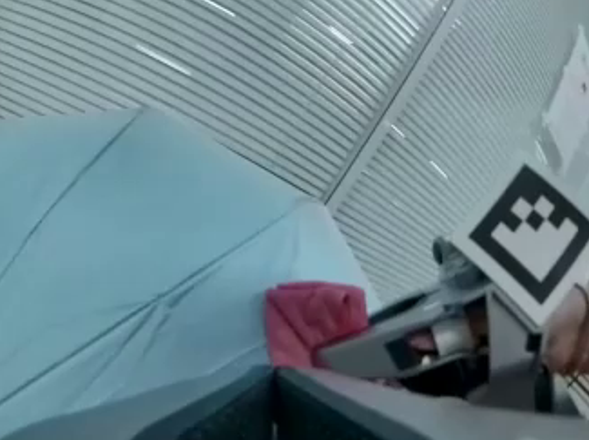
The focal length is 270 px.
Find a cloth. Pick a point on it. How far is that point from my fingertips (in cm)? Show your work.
Where the fingertips would meet: pixel (282, 355), depth ≈ 11.0 cm
Cloth: pixel (305, 317), depth ≈ 18.2 cm
Forward = object depth − fingertip depth = 18.2 − 11.0 = 7.2 cm
Right of the fingertips ≈ 2.1 cm
Down from the fingertips ≈ 0.7 cm
Total distance = √(forward² + right² + down²) = √(7.2² + 2.1² + 0.7²) = 7.5 cm
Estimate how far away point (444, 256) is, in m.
0.170
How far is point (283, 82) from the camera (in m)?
0.557
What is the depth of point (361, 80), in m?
0.579
